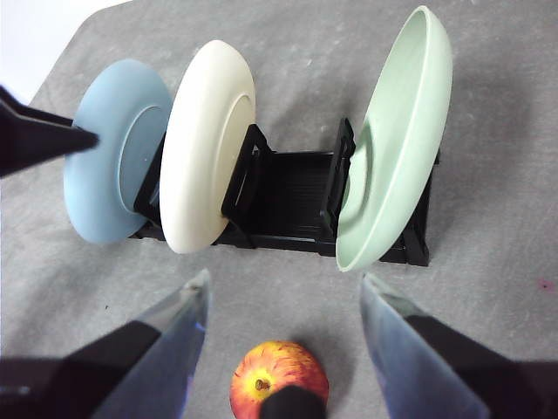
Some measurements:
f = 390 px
Query: How far is the blue plate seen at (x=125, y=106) displaced sideways from the gripper fingers?
Result: It comes to 14.9 cm left.
Query: Tool tip moves 49 cm along its heading. Still short of the blue plate afterwards? (Y/N)
Result: N
Query: How much higher or lower than the tool line is the blue plate, as seen by the wrist camera?
Result: A correction of 2.7 cm up.
